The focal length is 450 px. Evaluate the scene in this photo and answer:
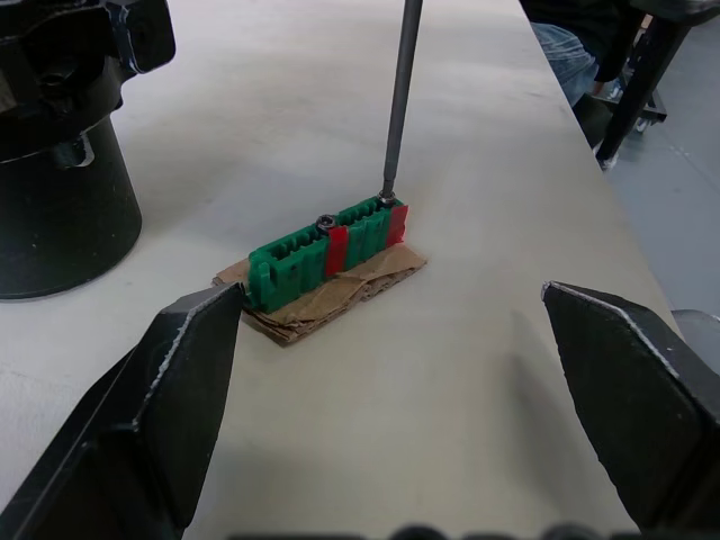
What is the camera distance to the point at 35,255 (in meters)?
0.100

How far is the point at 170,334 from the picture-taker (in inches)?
2.69

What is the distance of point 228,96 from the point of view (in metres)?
0.191

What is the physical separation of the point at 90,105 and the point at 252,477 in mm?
79

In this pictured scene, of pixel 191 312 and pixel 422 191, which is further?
pixel 422 191

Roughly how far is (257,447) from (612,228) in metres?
0.129

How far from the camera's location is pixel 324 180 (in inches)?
5.99

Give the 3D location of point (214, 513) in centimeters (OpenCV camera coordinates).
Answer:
(-2.5, 4.3, 7.7)

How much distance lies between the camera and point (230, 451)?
3.34 inches

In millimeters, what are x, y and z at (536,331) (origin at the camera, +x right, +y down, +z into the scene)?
(45, 16, 112)

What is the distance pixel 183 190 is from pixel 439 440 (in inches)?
4.24

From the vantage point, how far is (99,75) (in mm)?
87

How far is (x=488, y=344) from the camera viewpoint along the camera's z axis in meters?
0.108

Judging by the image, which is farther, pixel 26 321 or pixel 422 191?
pixel 422 191

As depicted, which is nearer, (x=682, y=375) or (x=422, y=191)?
(x=682, y=375)

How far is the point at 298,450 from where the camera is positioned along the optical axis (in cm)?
8.6

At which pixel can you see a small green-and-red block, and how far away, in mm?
[327, 249], 106 mm
